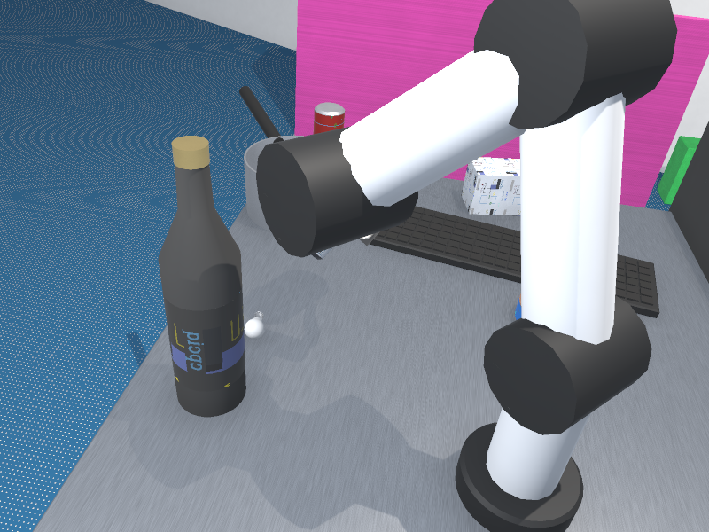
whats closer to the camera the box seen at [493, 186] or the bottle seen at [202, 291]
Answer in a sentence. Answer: Of the bottle seen at [202, 291] and the box seen at [493, 186], the one nearer the lens is the bottle.
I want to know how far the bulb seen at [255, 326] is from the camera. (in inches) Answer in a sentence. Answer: Measured from the camera, the bulb seen at [255, 326] is 28.9 inches away.
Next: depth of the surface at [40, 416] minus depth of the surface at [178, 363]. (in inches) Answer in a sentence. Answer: Subtracting the depth of the surface at [178, 363] from that of the surface at [40, 416] gives 37.7 inches.
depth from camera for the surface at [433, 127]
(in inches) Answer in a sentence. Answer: In this image, the depth of the surface at [433, 127] is roughly 16.4 inches.
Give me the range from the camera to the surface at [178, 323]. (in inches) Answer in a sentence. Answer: The scene depth at the surface at [178, 323] is 22.5 inches.
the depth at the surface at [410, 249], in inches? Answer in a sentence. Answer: The surface at [410, 249] lies at roughly 36.2 inches from the camera.
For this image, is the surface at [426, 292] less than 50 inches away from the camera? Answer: Yes.
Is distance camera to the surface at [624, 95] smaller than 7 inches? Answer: No.
